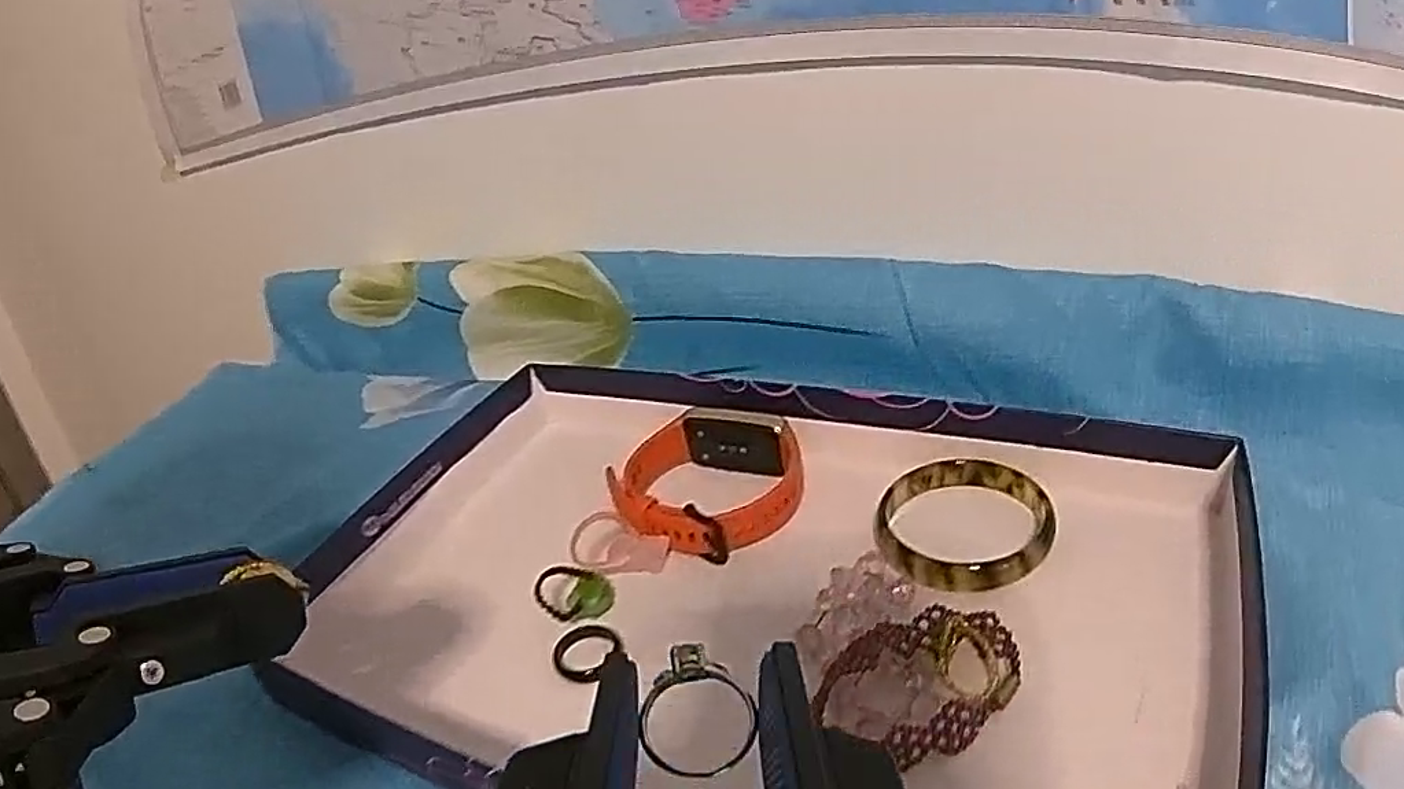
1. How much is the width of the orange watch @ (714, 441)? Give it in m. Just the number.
0.067
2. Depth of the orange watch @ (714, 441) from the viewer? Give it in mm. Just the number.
323
